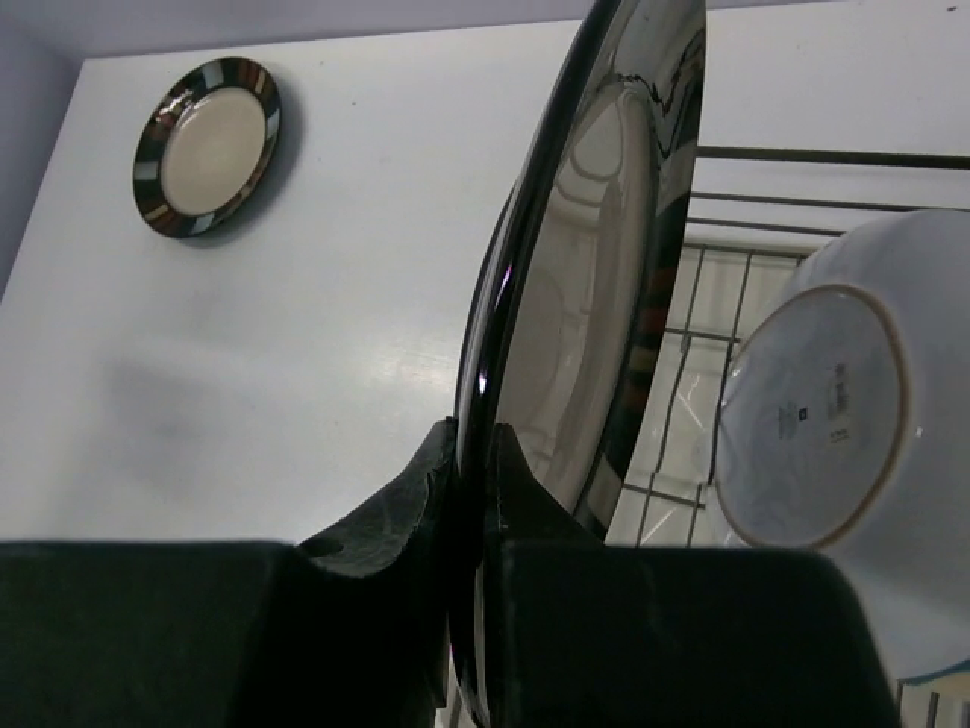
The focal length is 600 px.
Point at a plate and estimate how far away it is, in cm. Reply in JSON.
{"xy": [206, 144], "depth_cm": 69.1}
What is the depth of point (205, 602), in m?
0.032
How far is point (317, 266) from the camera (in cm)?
60.1
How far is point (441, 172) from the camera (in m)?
0.566
